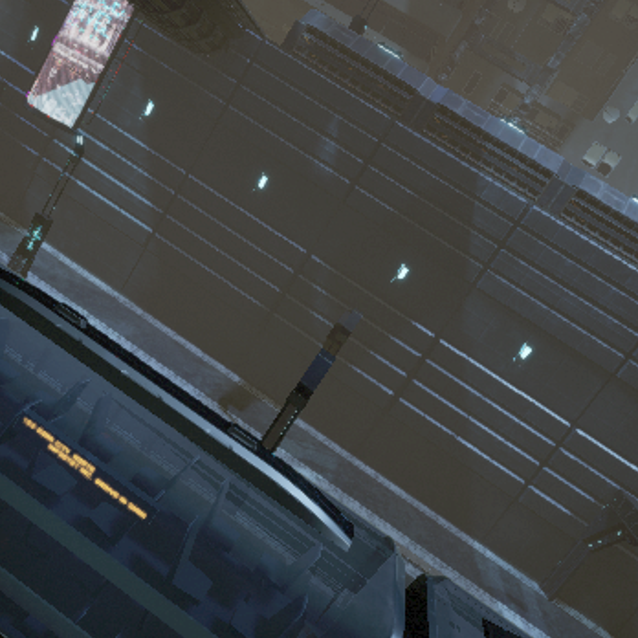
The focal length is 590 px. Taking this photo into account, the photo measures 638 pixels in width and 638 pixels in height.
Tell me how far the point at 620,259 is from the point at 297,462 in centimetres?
1369

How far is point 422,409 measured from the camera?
76.9ft

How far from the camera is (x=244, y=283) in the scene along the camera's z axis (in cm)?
2377

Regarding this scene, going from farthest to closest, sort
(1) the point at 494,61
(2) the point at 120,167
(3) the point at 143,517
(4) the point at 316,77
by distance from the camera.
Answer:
(1) the point at 494,61 → (2) the point at 120,167 → (4) the point at 316,77 → (3) the point at 143,517

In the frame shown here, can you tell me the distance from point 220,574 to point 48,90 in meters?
22.9

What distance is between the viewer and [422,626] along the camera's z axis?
720cm

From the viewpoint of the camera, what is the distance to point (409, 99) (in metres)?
22.4

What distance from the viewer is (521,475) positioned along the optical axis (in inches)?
913

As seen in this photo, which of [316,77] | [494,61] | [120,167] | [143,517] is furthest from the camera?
[494,61]

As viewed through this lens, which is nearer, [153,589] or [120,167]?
[153,589]

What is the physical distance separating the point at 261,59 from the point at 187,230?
7312 millimetres

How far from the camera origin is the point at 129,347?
20689 millimetres

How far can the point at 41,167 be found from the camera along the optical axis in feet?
80.1

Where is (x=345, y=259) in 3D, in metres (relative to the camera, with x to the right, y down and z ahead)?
(1.00, -2.40, 23.25)

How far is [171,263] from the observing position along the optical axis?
2411cm

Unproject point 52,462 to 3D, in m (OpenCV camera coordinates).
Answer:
(-3.42, 1.83, 7.41)

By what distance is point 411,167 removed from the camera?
2222cm

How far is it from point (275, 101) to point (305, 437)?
518 inches

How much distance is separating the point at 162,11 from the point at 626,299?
18762mm

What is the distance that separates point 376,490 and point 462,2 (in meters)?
26.0

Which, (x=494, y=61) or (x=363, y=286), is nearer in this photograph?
(x=363, y=286)

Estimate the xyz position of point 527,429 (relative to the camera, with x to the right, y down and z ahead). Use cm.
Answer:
(786, 418, 2288)

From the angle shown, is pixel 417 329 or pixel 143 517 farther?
pixel 417 329
